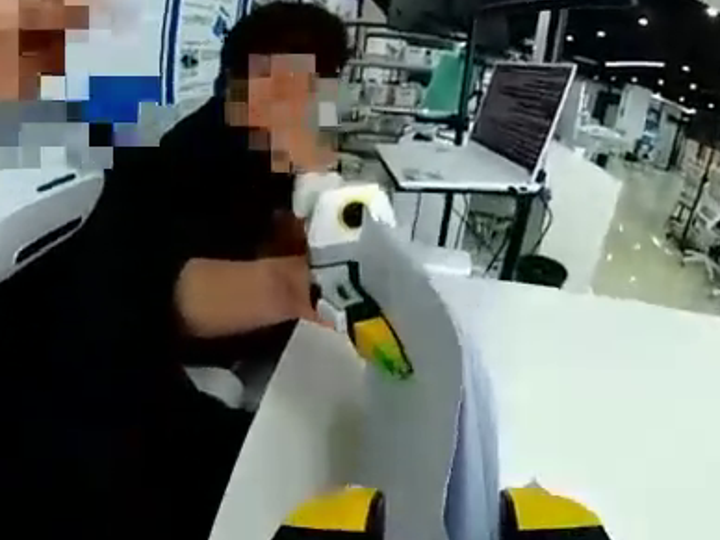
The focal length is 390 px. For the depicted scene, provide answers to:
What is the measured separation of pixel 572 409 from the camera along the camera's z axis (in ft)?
1.22

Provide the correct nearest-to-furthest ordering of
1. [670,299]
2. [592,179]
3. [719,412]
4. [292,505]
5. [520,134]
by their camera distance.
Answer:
[292,505] < [719,412] < [520,134] < [592,179] < [670,299]

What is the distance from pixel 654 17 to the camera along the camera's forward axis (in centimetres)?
285.6

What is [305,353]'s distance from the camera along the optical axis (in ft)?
1.49

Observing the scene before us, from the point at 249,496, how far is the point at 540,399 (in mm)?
323

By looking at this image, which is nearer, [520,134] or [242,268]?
[242,268]

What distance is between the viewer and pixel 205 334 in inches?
18.87

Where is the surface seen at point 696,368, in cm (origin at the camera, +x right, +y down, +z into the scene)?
(50.8, 14.0, 41.8)

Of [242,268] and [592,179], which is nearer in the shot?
[242,268]

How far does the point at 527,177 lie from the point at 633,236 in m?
3.51

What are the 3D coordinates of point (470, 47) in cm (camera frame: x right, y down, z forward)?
(39.0, -91.0, 134.6)

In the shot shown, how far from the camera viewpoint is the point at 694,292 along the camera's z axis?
2268 mm

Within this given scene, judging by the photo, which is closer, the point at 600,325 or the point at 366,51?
the point at 600,325

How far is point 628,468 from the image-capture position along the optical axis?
11.40 inches

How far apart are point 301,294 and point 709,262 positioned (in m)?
3.69

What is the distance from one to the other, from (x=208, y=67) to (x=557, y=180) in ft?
6.79

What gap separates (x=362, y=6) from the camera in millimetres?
4793

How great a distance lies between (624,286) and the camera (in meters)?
2.27

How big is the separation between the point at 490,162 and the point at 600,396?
0.55 metres

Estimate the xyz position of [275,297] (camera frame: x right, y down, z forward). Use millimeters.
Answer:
(-95, 29, 432)

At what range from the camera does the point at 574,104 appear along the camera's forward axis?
9.662ft

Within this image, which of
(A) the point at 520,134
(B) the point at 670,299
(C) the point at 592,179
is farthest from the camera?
(B) the point at 670,299

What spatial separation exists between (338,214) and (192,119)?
20.45 inches
